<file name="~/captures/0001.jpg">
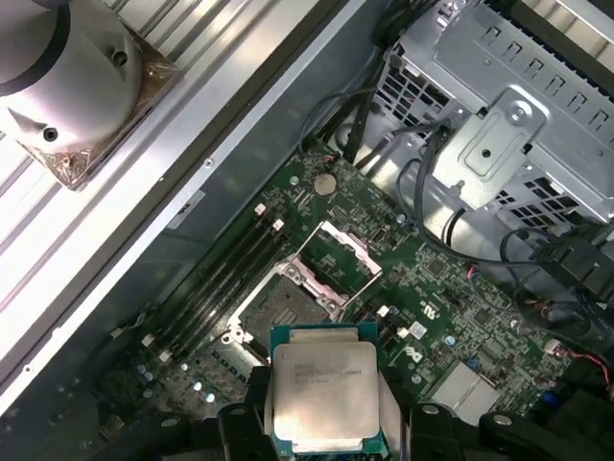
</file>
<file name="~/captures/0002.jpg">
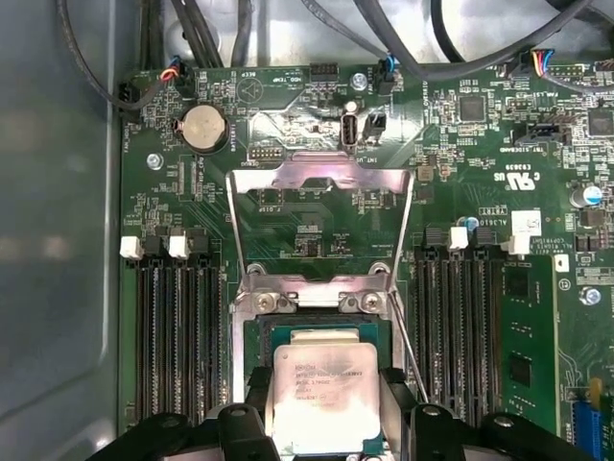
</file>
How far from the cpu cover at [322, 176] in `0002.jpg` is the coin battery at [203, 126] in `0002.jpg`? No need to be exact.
About 6 cm.

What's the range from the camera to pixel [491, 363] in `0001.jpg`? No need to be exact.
About 33 cm.

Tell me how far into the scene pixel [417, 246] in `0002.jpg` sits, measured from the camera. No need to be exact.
About 17 cm.

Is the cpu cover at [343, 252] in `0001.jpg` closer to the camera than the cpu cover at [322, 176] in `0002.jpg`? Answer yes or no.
No.

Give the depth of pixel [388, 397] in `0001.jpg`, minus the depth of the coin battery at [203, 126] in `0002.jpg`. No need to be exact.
-4 cm.

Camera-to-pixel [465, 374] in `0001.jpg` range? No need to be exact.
About 32 cm.

